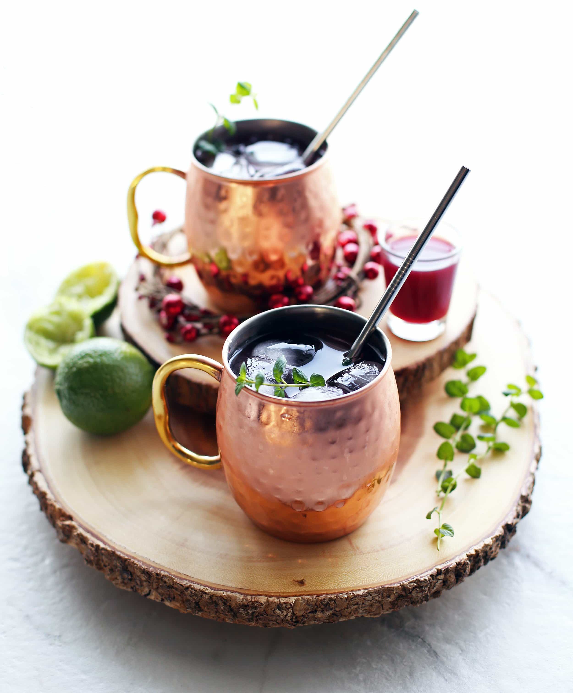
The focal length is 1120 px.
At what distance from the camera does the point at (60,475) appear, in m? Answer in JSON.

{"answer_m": 0.632}

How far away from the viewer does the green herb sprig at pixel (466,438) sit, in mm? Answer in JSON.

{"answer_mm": 635}

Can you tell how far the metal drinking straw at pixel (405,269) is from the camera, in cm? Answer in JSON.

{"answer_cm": 55.6}

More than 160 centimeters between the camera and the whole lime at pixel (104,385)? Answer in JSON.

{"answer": false}

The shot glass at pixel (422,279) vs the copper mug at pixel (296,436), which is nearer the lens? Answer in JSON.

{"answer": "copper mug"}

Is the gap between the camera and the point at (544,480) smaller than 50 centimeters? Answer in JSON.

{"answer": false}

